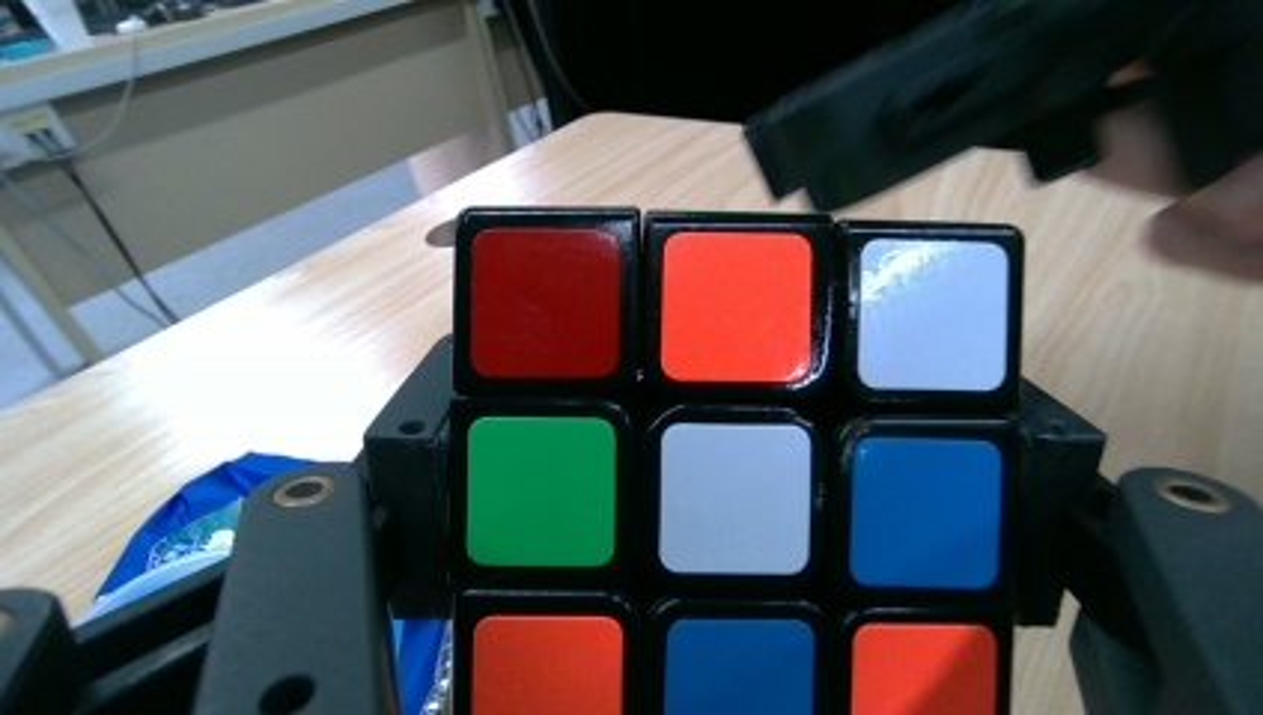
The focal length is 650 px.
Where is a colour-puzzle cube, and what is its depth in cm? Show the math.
Position in the image: (737, 460)
Edge pixels: (442, 460), (1020, 460)
Apparent size = 1020 - 442 = 578 px
True size ≈ 6.4 cm
Distance = focal length × true size / apparent size = 650 × 6.4 / 578 = 7.2 cm
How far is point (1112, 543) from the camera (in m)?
0.07
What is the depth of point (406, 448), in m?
0.07
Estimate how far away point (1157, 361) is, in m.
0.26
